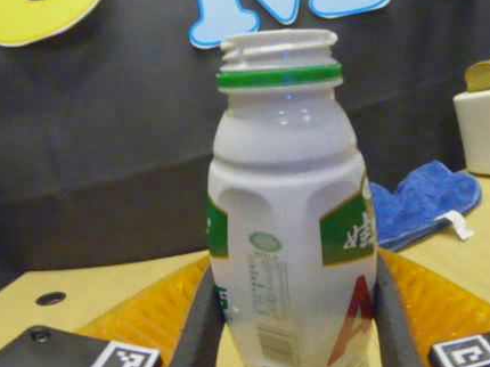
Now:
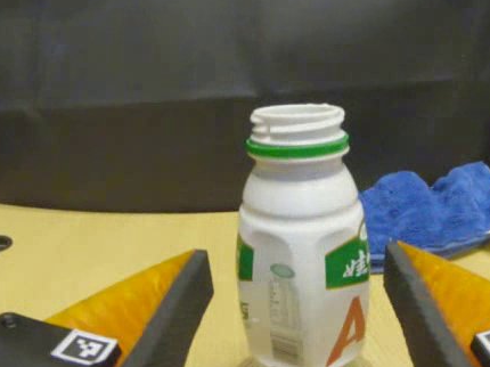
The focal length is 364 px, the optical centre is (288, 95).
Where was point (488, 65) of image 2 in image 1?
[425, 75]
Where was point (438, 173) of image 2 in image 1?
[397, 179]
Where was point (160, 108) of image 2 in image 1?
[157, 170]
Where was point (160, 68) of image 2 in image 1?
[150, 139]
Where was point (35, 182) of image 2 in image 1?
[72, 247]
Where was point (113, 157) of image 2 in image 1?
[130, 216]
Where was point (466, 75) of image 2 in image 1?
[406, 91]
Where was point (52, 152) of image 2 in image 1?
[81, 219]
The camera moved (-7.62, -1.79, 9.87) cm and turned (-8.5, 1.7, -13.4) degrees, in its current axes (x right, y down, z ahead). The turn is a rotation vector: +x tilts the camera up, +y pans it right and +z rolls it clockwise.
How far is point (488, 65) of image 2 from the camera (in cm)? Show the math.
Same point in image 1: (425, 75)
Lens distortion: too large to triangulate
Depth by eye: about 50.3 cm
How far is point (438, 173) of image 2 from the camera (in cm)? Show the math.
Same point in image 1: (397, 179)
Lens distortion: too large to triangulate
Depth by eye: about 50.5 cm
